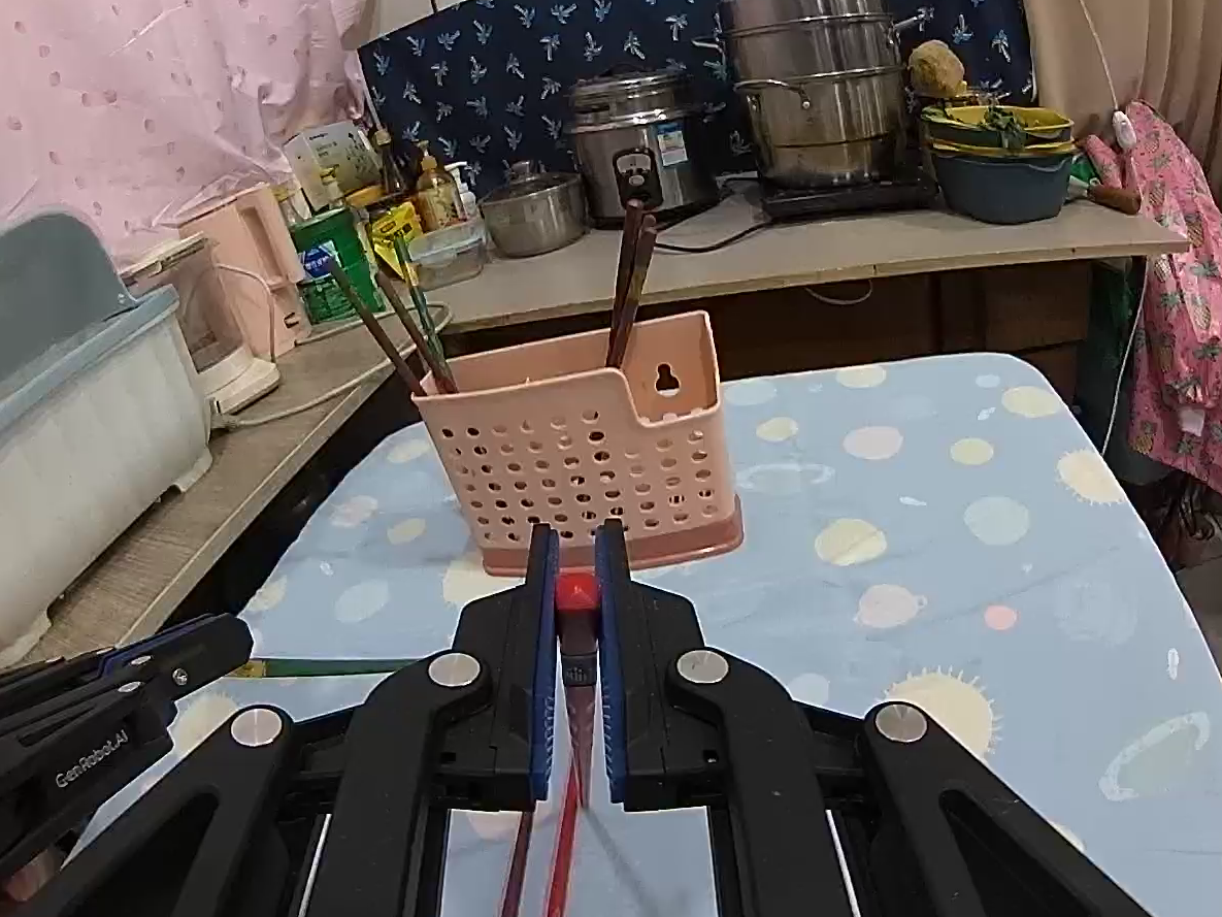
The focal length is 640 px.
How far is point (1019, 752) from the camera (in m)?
0.21
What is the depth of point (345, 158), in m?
1.27
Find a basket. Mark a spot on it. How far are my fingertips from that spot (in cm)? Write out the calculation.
Where the fingertips would meet: at (585, 563), depth ≈ 12.9 cm
Basket: at (576, 458), depth ≈ 38.9 cm
Forward = object depth − fingertip depth = 38.9 − 12.9 = 26.0 cm
Right of the fingertips ≈ -0.3 cm
Down from the fingertips ≈ 0.7 cm
Straight-line distance = √(forward² + right² + down²) = √(26.0² + (-0.3)² + 0.7²) = 26.0 cm
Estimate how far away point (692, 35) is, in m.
1.12
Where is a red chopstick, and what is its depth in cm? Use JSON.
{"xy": [576, 592], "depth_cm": 9.9}
